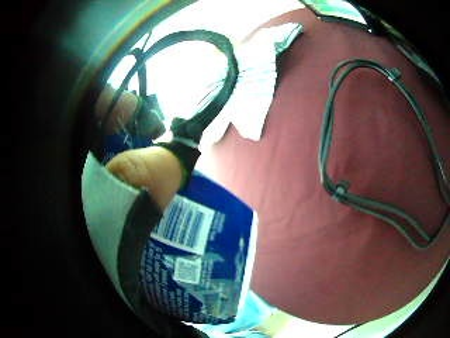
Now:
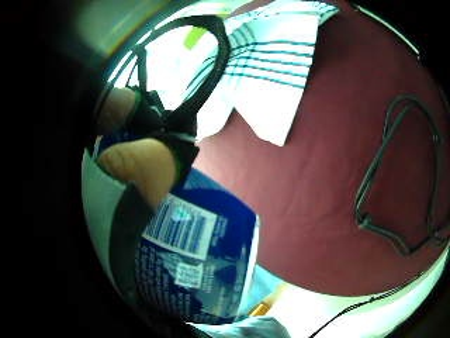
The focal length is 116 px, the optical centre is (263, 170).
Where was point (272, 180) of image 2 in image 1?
[251, 174]
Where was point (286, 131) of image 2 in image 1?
[261, 127]
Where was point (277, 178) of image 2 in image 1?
[255, 170]
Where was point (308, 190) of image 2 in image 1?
[280, 176]
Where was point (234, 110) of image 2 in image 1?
[230, 121]
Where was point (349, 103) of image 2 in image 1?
[304, 93]
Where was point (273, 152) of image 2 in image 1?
[252, 148]
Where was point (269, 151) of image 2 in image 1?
[249, 147]
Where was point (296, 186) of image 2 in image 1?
[269, 174]
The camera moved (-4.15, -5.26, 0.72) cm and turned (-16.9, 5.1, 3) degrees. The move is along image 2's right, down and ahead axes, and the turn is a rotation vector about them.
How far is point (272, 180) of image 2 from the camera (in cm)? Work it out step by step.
Match in image 1: (251, 174)
Lens distortion: small
Without the rotation = (251, 174) rotated by (16.9, -5.1, -3) degrees = (239, 140)
Parallax in y = 140 − 180 = -40 px
Pixels from centre = 140 − 170 = -30 px
Depth = (focal length × move down − pixels from centre × move ahead) / parallax = (116 × (-5.26) − (-30) × 0.72) / (-40) = (-610.16 − (-21.6)) / (-40) = -588.56 / (-40) = 14.7 cm
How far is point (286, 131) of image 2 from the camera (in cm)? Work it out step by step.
Match in image 1: (261, 127)
Lens distortion: small
Without the rotation = (261, 127) rotated by (16.9, -5.1, -3) degrees = (246, 82)
Parallax in y = 82 − 131 = -49 px
Pixels from centre = 82 − 170 = -88 px
Depth = (focal length × move down − pixels from centre × move ahead) / parallax = (116 × (-5.26) − (-88) × 0.72) / (-49) = (-610.16 − (-63.36)) / (-49) = -546.8 / (-49) = 11.2 cm
